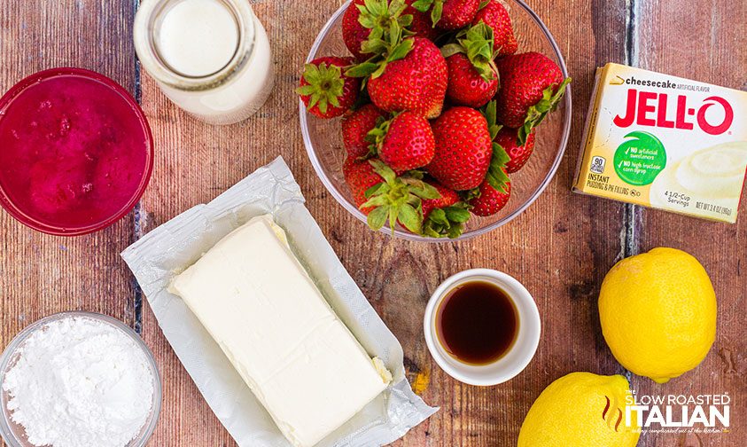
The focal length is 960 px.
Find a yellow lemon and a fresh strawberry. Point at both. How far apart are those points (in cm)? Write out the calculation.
Yellow lemon: pixel (657, 312), depth ≈ 53.0 cm
Fresh strawberry: pixel (407, 77), depth ≈ 45.8 cm
Gap across the image ≈ 18.4 cm
Depth gap = 53.0 − 45.8 = 7.2 cm
Distance = √(gap across the image² + depth gap²) = √(18.4² + 7.2²) = 19.8 cm
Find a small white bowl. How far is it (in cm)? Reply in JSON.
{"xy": [516, 349], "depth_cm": 55.8}
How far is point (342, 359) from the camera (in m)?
0.537
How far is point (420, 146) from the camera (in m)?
0.456
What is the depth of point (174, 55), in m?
0.494
